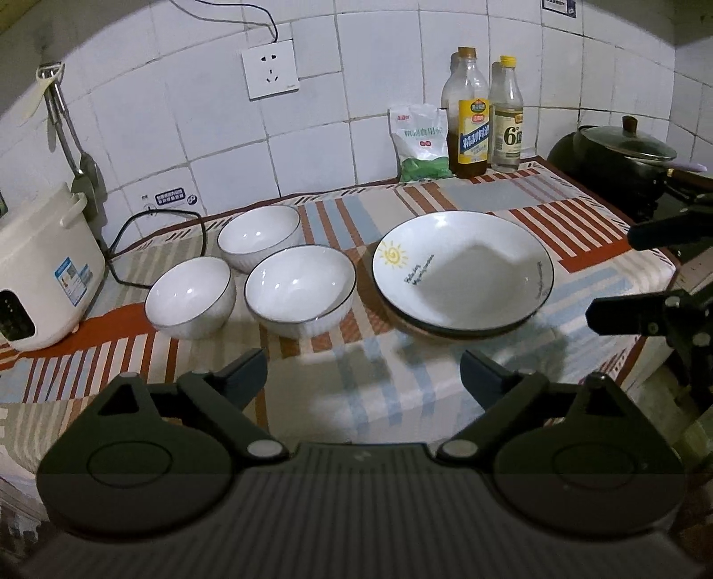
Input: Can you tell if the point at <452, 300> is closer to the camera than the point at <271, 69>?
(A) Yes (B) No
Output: A
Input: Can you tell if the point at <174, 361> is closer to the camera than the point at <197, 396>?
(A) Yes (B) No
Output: B
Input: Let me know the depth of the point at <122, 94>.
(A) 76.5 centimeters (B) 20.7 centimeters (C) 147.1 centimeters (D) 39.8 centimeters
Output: D
